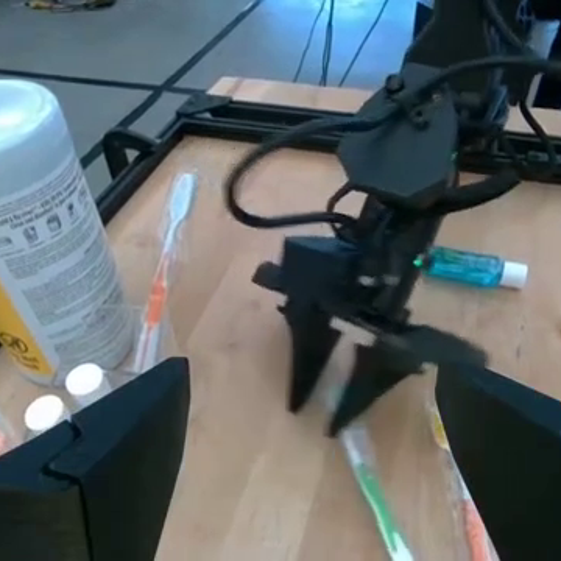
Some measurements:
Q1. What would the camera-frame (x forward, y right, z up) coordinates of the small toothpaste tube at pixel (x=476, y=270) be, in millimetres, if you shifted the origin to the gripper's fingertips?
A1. (341, 179, 32)

